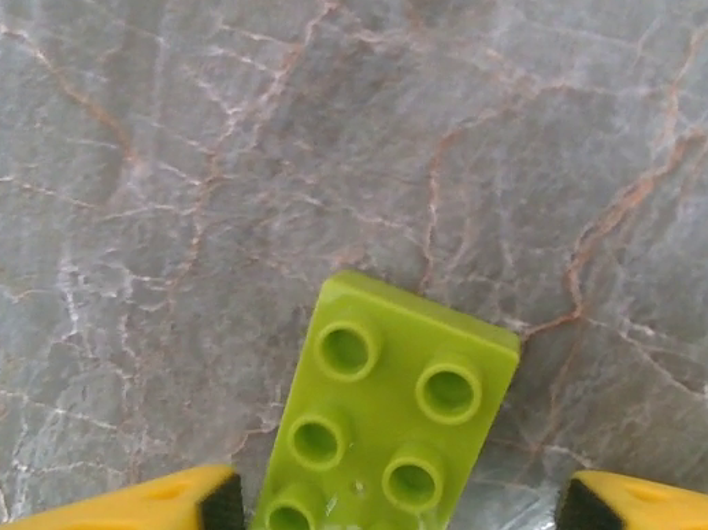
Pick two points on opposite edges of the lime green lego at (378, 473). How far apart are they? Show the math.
Physical size ≈ 3.0 cm
Edge pixels: (276, 441), (458, 498)
Size in pixels = √((458 − 276)² + (498 − 441)²) = 191 px
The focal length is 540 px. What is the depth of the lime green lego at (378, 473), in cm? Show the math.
Distance = focal length × physical size ÷ size in pixels = 540 × 3.0 ÷ 191 = 8.5 cm
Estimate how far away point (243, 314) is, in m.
0.10
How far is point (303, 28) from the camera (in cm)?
8.3
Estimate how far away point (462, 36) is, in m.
0.08
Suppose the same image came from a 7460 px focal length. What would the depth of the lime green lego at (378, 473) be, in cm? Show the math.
Distance = focal length × physical size ÷ size in pixels = 7460 × 3.0 ÷ 191 = 117.2 cm
